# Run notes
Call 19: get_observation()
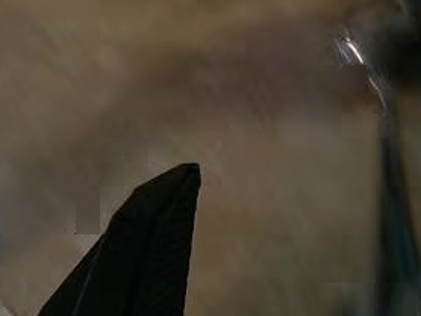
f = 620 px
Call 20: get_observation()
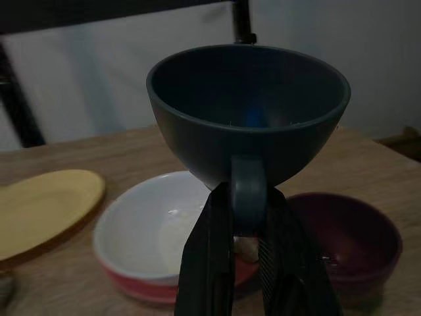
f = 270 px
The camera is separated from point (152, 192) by 13.6 in.
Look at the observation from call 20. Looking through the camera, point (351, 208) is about 10.2 in away.
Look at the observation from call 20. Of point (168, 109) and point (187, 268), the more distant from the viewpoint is point (168, 109).
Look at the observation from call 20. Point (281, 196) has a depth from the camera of 3.4 in.
